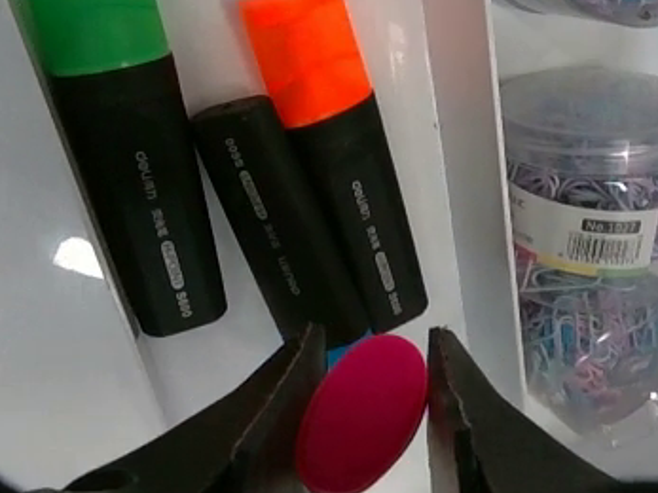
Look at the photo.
**In a horizontally flipped copy of this photo, is the green highlighter at (x=91, y=2) to the left or right of the orange highlighter at (x=298, y=21)?**
right

**Suppose the camera were aimed squarely at the orange highlighter at (x=298, y=21). Which way, left or right, should it pan to center the green highlighter at (x=91, y=2)?**
left

